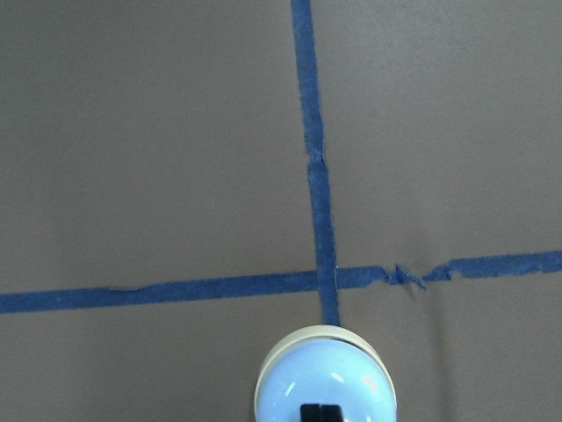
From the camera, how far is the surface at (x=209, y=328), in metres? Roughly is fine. 0.20
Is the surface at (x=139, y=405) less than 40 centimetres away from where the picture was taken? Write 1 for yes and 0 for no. 1
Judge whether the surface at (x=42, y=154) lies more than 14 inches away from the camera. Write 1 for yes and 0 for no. 0
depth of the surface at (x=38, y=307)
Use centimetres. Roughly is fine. 21
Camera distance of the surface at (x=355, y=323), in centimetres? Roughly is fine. 20
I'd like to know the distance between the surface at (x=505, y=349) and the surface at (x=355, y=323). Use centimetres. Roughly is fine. 7
